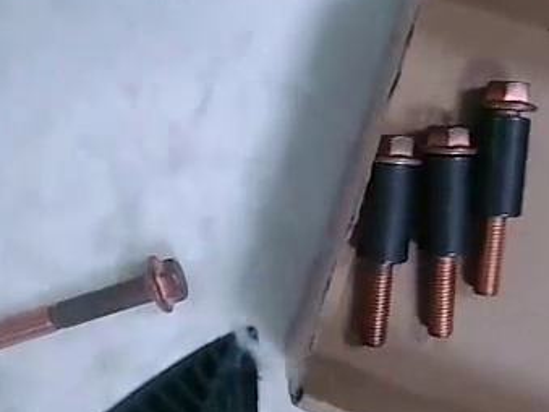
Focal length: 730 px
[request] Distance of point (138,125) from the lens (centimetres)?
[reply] 26.3 cm.
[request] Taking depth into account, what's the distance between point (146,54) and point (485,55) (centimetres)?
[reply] 12.0 cm.
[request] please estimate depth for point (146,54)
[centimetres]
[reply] 26.1 cm.
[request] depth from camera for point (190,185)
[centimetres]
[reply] 26.4 cm.
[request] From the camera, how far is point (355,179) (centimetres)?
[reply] 24.0 cm.
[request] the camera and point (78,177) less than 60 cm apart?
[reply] Yes.
